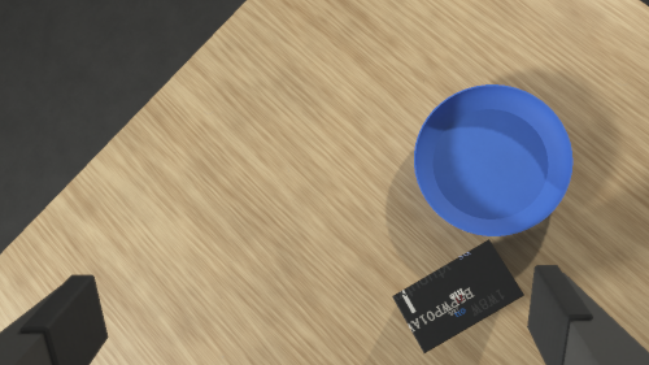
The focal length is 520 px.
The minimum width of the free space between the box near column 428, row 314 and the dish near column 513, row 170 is 7 mm.
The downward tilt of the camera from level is 73°.
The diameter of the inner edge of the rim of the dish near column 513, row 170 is 112 mm.
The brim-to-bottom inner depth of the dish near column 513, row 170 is 17 mm.
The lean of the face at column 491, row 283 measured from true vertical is 90°.
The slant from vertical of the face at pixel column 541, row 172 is 88°.
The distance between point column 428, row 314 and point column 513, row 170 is 145 mm.
